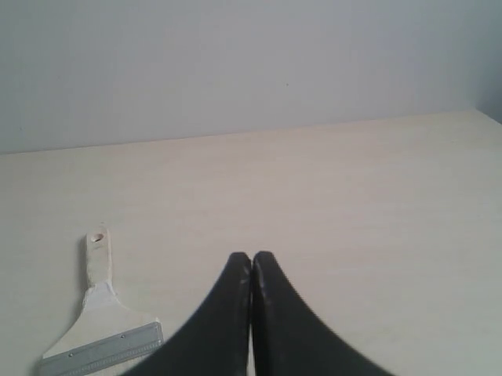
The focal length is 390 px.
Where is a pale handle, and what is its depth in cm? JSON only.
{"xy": [98, 254], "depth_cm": 41.8}
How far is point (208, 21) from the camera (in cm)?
58.8
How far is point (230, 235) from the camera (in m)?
0.44
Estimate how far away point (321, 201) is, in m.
0.49
